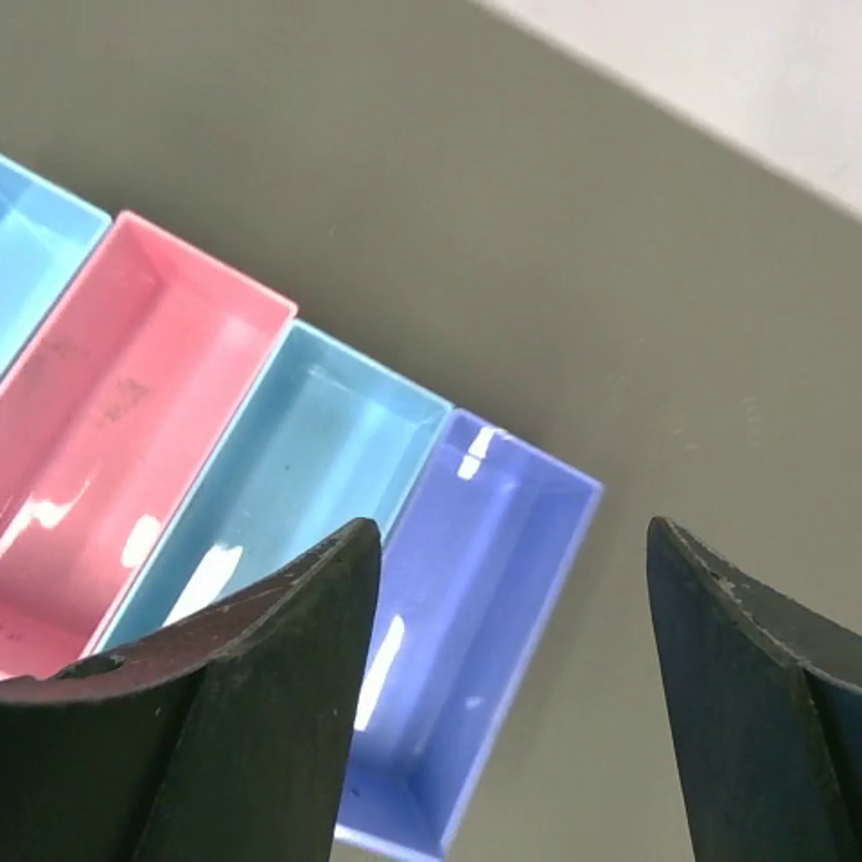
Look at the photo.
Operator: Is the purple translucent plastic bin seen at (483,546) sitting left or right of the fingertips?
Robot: left
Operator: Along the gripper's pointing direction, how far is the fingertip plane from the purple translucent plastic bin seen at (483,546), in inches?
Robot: That'd be 4.3 in.
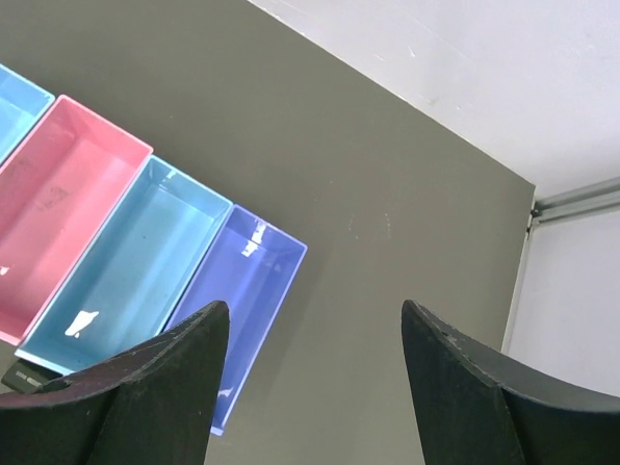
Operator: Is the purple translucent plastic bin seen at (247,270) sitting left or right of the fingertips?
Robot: left
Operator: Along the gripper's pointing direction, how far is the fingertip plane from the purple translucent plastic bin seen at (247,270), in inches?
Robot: That'd be 6.6 in.
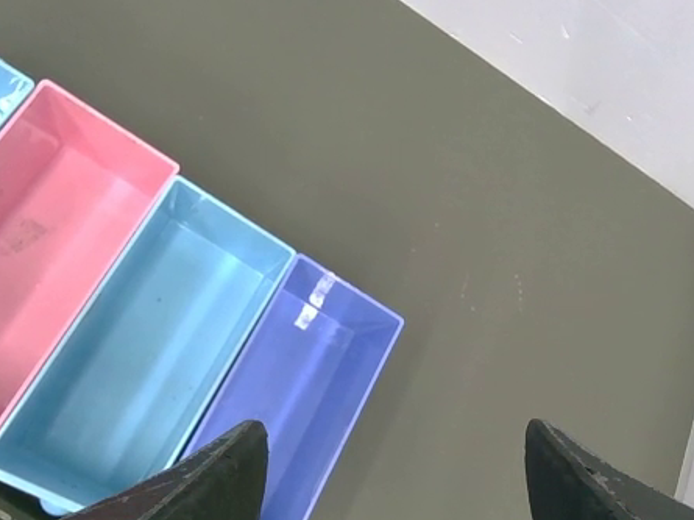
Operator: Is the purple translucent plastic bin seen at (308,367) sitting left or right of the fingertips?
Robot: left
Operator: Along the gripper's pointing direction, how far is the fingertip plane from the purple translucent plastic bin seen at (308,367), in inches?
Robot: That'd be 6.7 in.
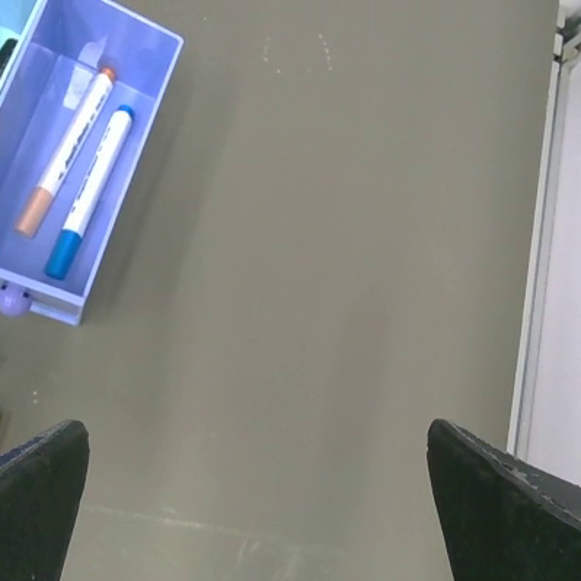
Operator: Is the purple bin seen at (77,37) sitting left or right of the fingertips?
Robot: left
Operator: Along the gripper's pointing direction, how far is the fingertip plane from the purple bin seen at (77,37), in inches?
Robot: That'd be 11.5 in.
